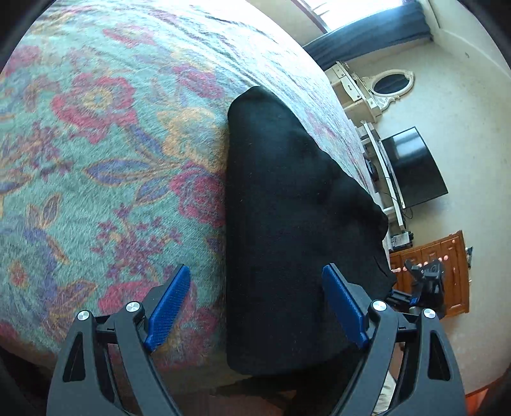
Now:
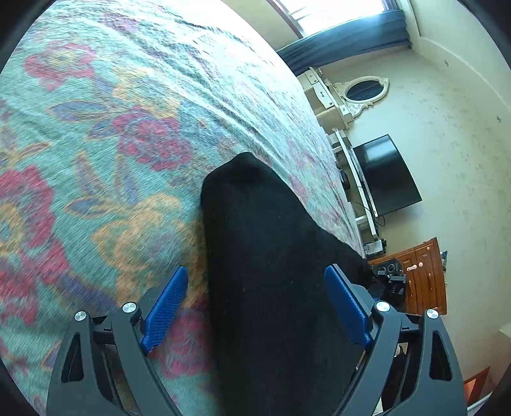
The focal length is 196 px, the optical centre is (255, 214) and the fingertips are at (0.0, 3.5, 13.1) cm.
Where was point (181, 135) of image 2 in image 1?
[217, 83]
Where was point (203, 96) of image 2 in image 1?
[232, 66]
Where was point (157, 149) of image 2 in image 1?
[201, 86]
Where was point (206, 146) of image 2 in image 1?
[234, 92]
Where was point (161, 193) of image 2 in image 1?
[203, 108]
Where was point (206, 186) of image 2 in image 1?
[232, 110]
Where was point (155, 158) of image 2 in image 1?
[199, 90]
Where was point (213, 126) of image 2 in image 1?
[239, 83]
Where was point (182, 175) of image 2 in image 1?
[216, 103]
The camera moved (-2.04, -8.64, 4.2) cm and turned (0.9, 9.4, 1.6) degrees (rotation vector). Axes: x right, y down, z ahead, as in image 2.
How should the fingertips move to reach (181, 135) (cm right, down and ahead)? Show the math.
In image 1: (217, 83)
Lens distortion: too large to triangulate
Estimated depth ≈ 14.3 cm
Right of the camera ≈ -6.0 cm
Down from the camera ≈ -6.4 cm
Offset = (right, down, depth) - fingertips = (-6.0, -6.4, 14.3) - (0.0, 3.5, 13.1) = (-6.0, -9.9, 1.2) cm
Between the fingers? no
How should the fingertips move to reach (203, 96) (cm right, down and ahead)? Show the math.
In image 1: (232, 66)
Lens distortion: too large to triangulate
Estimated depth ≈ 18.7 cm
Right of the camera ≈ -5.8 cm
Down from the camera ≈ -13.3 cm
Offset = (right, down, depth) - fingertips = (-5.8, -13.3, 18.7) - (0.0, 3.5, 13.1) = (-5.8, -16.8, 5.6) cm
Between the fingers? no
